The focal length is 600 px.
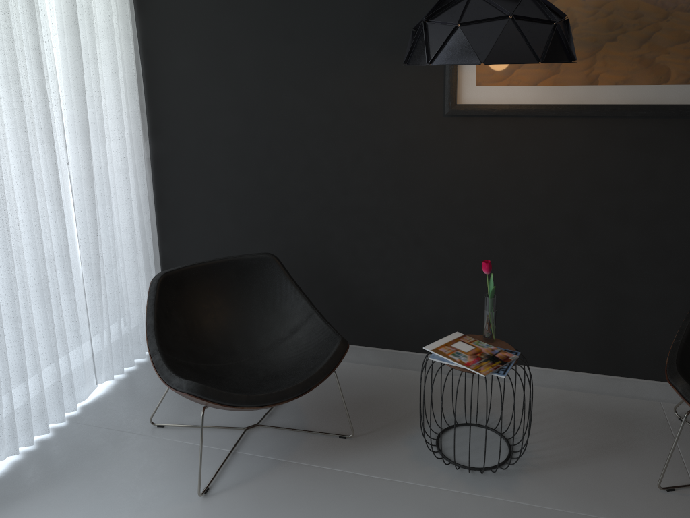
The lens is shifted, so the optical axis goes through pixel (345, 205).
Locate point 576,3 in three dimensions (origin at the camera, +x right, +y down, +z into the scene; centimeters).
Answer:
(98, -86, 251)

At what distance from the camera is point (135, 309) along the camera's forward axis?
3.22 metres

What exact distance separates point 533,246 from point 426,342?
2.46 feet

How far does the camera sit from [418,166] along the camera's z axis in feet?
9.44

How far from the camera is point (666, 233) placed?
2631 millimetres

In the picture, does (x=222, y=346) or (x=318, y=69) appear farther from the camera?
(x=318, y=69)

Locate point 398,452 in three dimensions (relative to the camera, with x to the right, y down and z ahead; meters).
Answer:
(0.22, 1.03, 2.48)

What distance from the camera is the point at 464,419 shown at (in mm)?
2693

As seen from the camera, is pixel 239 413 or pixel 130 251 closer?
pixel 239 413

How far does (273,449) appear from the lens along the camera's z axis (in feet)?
8.24

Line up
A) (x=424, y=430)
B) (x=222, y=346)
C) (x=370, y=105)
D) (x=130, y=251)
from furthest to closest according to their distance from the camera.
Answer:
(x=130, y=251) > (x=370, y=105) > (x=222, y=346) > (x=424, y=430)

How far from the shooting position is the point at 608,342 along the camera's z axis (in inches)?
111

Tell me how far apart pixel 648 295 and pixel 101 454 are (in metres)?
2.50

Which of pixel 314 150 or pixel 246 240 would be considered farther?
pixel 246 240

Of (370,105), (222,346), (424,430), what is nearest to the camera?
(424,430)

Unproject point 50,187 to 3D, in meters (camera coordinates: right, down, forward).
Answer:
(-1.28, -0.08, 2.59)

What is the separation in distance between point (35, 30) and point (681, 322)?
3.07 metres

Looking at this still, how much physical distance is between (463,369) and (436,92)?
4.12ft

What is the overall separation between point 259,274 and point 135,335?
90 centimetres

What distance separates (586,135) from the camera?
263 centimetres

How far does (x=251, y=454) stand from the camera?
249cm

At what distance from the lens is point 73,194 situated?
2727 millimetres

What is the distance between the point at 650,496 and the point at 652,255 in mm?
1004
